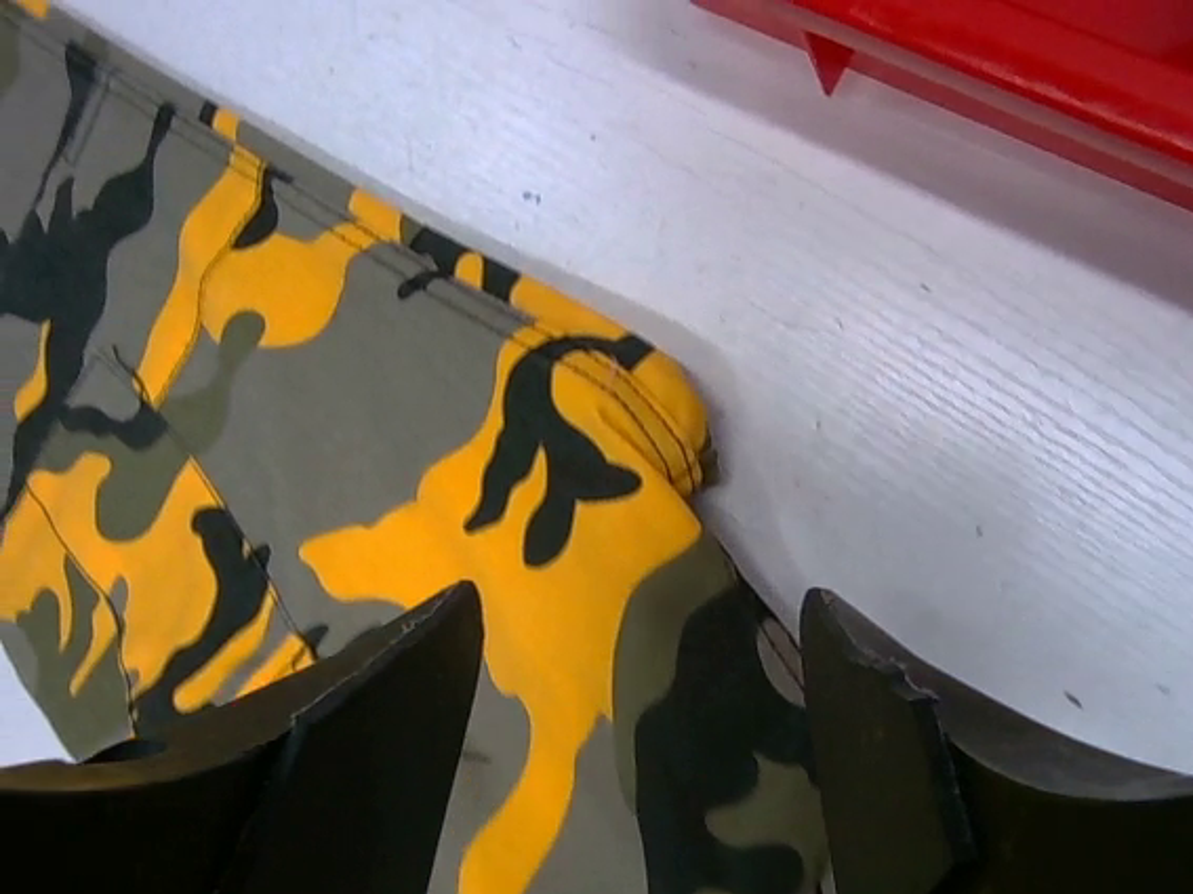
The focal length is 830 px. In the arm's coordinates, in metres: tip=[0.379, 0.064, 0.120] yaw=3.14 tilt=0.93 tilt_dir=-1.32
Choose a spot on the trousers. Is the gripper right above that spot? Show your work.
Trousers: pixel (316, 421)
Spot straight below the gripper: (748, 577)
Error right in the image ≈ -0.150 m
Error up in the image ≈ 0.048 m
Image right, in the arm's axes = (cos(yaw), sin(yaw)) = (cos(3.14), sin(3.14)) = (-1.000, 0.002)
Image up, in the arm's axes = (-sin(yaw), cos(yaw)) = (-0.002, -1.000)
Move = error right × image right + error up × image up = -0.150 × (-1.000, 0.002) + 0.048 × (-0.002, -1.000) = (0.150, -0.048) m
Goal = tip + move = (0.379, 0.064) + (0.150, -0.048) = (0.529, 0.016) m
Length of the move = √(0.150² + (-0.048)²) = 0.157 m
Lined up (within 0.02 m)? 0.157 ≥ 0.02, so no
